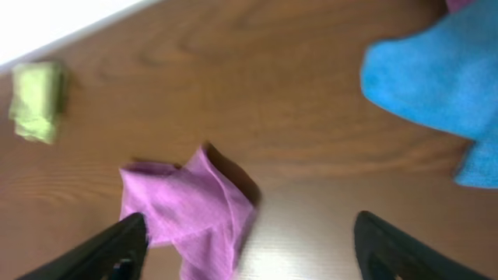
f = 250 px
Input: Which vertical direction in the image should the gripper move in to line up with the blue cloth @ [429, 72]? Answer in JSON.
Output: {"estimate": "up"}
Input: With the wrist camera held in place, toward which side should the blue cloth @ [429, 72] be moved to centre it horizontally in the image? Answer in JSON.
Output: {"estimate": "left"}
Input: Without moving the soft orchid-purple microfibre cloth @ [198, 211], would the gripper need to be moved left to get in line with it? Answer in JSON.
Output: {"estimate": true}
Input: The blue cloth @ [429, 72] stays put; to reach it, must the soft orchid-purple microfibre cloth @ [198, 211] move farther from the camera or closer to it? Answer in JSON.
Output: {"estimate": "closer"}
